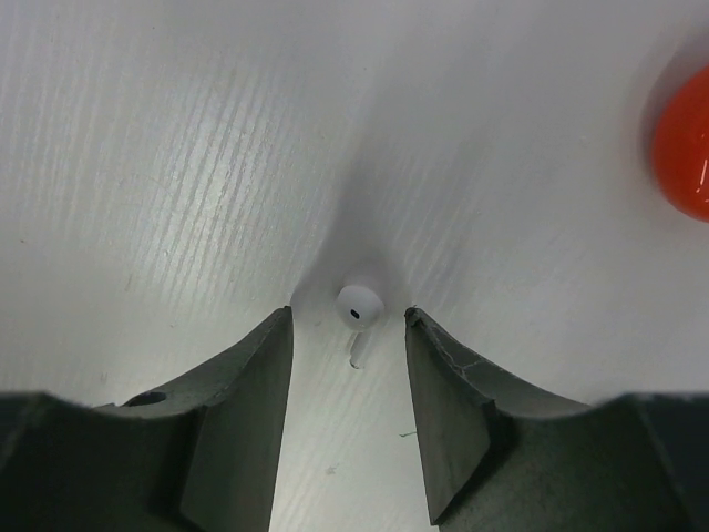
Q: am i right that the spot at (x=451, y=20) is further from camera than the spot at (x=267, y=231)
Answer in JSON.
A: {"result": false}
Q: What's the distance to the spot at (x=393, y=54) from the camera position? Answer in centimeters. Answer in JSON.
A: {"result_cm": 12.4}
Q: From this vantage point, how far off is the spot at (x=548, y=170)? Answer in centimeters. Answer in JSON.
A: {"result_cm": 13.5}
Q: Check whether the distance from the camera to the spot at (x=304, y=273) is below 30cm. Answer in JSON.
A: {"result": true}
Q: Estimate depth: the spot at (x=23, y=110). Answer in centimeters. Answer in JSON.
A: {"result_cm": 13.3}
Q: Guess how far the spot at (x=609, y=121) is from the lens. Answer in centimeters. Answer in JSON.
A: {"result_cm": 12.9}
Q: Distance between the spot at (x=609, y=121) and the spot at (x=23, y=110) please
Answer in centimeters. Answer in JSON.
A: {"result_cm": 18.0}
